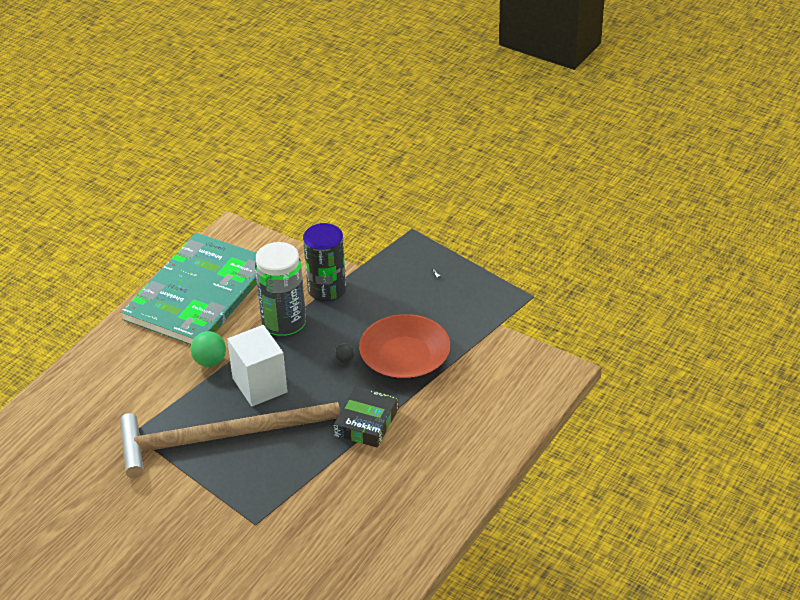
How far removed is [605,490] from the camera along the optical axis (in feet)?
10.172

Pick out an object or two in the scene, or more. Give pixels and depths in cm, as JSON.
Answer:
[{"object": "ball", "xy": [208, 349], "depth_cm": 244.5}, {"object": "hammer", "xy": [211, 431], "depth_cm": 234.9}]

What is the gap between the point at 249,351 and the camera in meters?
2.380

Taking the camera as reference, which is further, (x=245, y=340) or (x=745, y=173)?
(x=745, y=173)

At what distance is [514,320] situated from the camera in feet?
11.398

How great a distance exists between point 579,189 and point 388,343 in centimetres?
143.0

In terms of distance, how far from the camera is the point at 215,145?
13.081 ft

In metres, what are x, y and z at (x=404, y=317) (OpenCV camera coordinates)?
(0.007, 0.029, 2.527)

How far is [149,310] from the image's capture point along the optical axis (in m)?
2.563

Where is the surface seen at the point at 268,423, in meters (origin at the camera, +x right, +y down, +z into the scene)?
(-0.201, 0.189, 2.361)

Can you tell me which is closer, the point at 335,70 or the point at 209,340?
the point at 209,340

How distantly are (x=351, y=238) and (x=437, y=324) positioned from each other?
1.217 metres

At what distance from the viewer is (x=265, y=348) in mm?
2384

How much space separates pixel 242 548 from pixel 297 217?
1.647m

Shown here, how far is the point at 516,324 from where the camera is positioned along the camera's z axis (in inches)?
136.39

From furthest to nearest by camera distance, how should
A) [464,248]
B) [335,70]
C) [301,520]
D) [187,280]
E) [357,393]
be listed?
[335,70] → [464,248] → [187,280] → [357,393] → [301,520]

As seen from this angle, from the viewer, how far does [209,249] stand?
2675mm

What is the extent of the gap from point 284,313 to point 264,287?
0.194 ft
